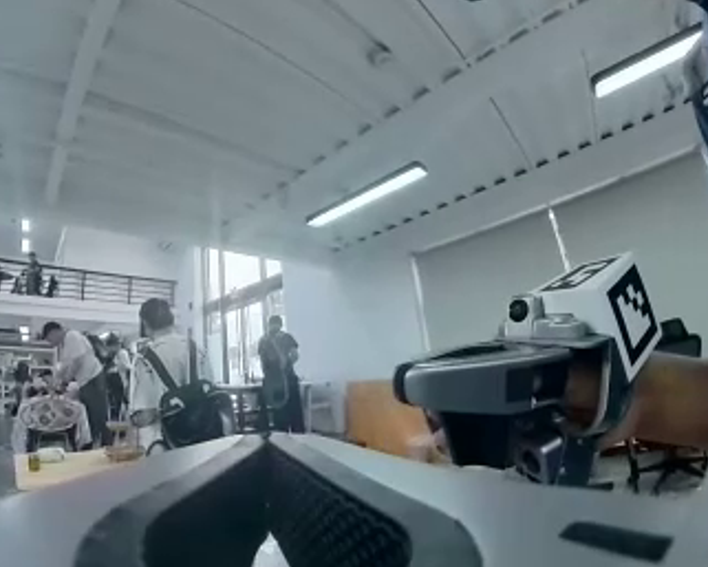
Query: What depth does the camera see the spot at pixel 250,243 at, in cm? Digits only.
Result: 368.1
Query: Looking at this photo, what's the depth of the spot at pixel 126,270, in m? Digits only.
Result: 5.328
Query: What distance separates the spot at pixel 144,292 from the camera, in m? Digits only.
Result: 5.652
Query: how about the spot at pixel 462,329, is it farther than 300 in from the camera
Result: No
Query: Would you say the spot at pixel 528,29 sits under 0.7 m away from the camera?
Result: No
